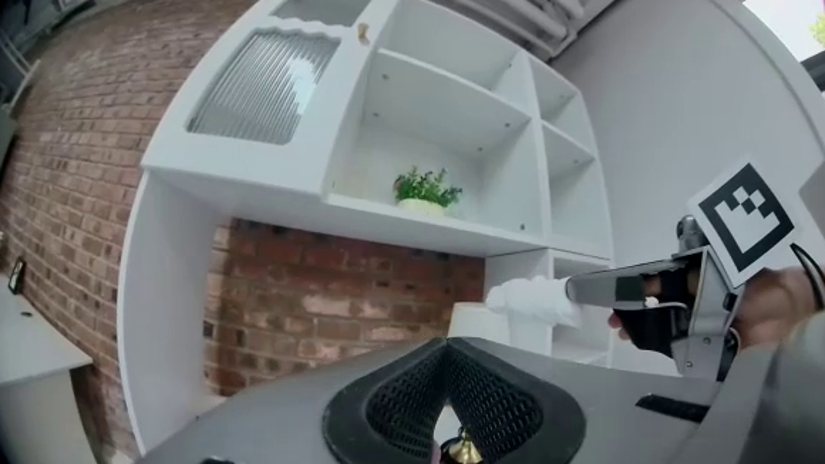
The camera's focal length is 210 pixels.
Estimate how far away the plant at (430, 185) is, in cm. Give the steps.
Real size ≈ 16.3 cm
Endpoints: (396, 180), (461, 190)
Size in the image = √((461 − 396)² + (190 − 180)²) = 66 px
Distance from the camera = focal length × real size / size in the image = 210 × 16.3 / 66 = 51.9 cm
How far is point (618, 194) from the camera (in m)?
0.797
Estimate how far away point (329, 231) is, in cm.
44.0
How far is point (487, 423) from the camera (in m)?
0.071
